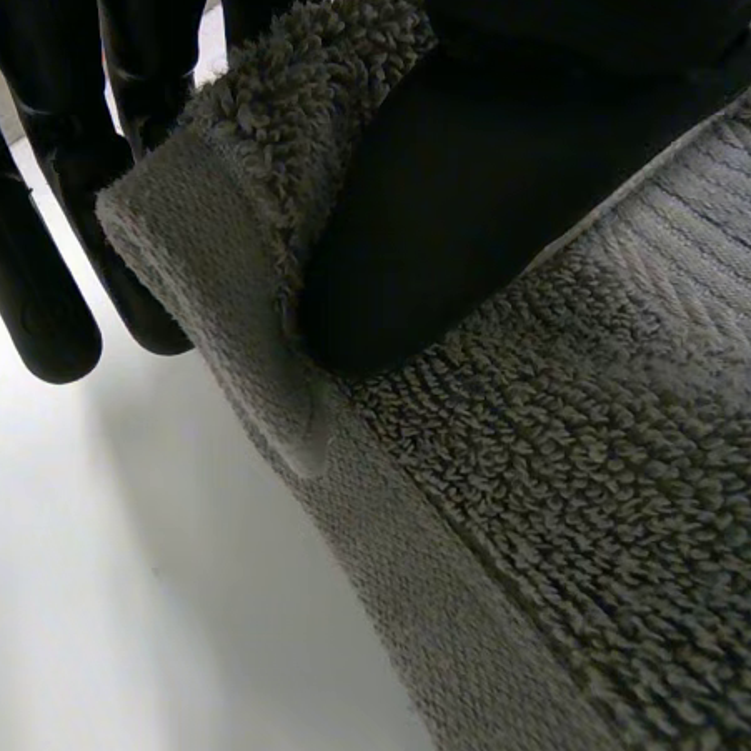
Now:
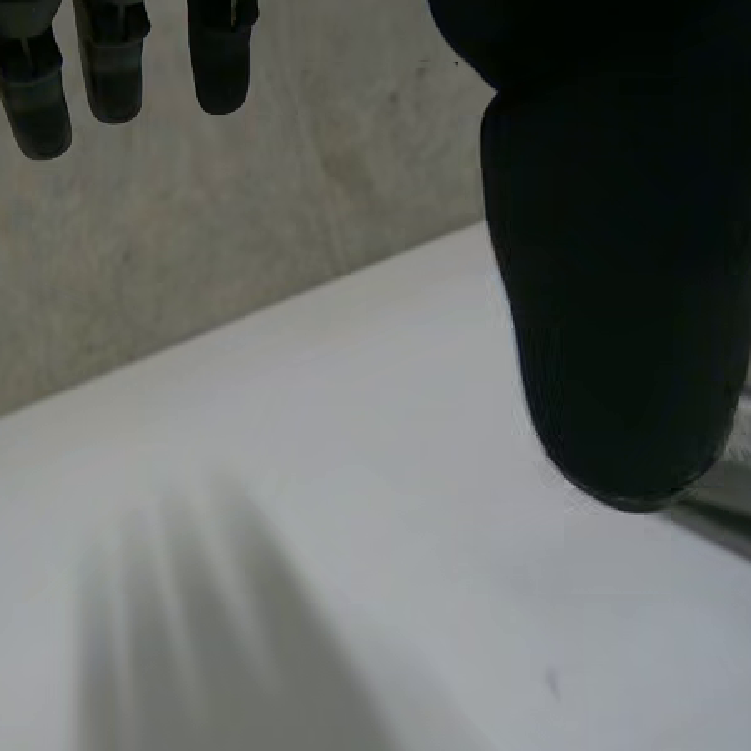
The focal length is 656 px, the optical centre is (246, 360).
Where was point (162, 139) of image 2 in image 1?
out of view
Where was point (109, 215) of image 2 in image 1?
out of view
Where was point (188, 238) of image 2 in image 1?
out of view
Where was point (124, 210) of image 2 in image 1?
out of view
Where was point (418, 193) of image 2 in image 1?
out of view
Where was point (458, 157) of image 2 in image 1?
out of view
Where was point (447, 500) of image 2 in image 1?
out of view
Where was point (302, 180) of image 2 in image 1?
out of view
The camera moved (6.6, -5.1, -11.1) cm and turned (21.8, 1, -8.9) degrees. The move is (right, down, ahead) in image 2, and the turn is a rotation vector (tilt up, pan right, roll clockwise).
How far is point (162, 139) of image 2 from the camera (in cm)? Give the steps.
Same point in image 1: out of view, so can't triangulate
Depth by eye ≈ 61.7 cm
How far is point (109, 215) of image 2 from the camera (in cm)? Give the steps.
Same point in image 1: out of view, so can't triangulate
Depth by eye ≈ 62.4 cm
